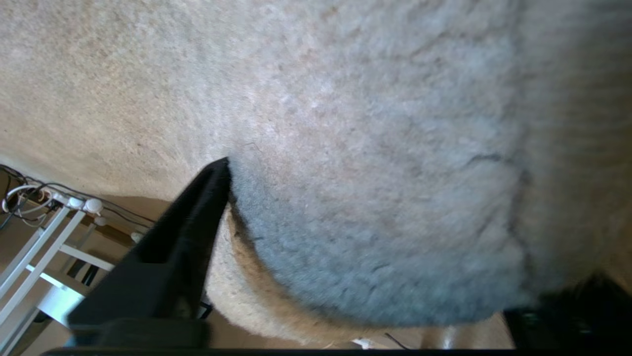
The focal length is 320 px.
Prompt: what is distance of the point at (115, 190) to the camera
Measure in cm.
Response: That's 62.8 centimetres.

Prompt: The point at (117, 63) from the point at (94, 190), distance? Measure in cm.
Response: Looks like 74.4 centimetres.

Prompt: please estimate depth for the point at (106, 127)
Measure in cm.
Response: It's roughly 31.3 centimetres from the lens.

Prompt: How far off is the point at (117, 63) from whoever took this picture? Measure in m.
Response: Its depth is about 0.192 metres.

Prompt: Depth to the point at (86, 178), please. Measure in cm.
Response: Approximately 66.6 centimetres.

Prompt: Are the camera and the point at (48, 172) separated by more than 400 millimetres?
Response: Yes.

